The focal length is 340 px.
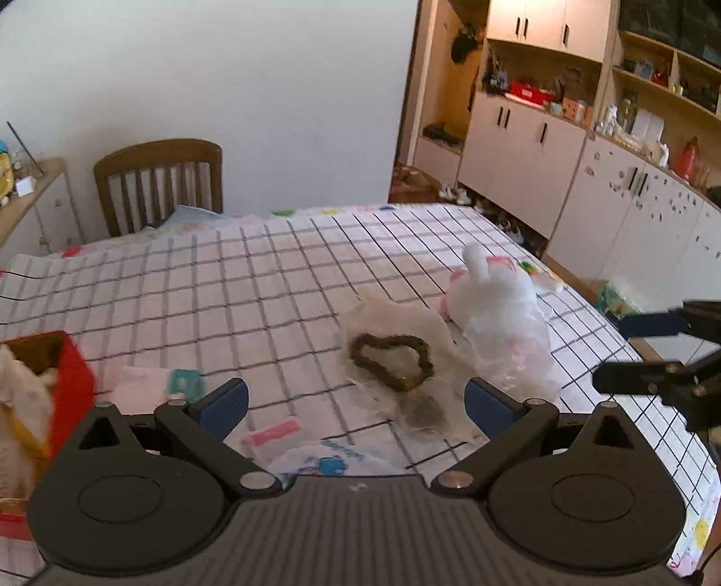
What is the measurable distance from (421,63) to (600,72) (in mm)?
1653

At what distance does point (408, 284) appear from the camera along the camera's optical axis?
0.44 m

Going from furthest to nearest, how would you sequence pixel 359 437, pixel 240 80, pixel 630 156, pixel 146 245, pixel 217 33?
pixel 630 156
pixel 240 80
pixel 217 33
pixel 146 245
pixel 359 437

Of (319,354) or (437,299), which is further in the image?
(437,299)

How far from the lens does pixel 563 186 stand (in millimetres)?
1753

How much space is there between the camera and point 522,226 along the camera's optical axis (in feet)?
7.25

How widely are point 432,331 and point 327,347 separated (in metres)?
0.11

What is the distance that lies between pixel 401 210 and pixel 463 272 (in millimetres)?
293

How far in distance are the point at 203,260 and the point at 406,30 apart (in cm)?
118.1

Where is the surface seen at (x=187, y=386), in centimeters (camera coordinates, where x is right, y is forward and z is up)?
(-14.5, 25.6, -7.4)

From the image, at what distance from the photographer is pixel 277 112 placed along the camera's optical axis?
3.324 feet

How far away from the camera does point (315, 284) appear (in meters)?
0.41

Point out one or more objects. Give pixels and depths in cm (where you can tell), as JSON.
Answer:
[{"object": "brown beaded bracelet", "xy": [392, 368]}, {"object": "crinkled clear plastic bag", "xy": [514, 352]}, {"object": "white plush rabbit", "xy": [491, 293], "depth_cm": 32.3}, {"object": "counter", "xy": [271, 270], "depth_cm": 42.6}]

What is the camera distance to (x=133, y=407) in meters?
0.23

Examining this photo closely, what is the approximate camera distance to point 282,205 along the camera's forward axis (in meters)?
1.25

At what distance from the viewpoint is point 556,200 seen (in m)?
1.83

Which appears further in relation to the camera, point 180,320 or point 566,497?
point 180,320

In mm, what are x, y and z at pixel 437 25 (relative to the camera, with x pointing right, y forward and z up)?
(713, 2201, 2450)
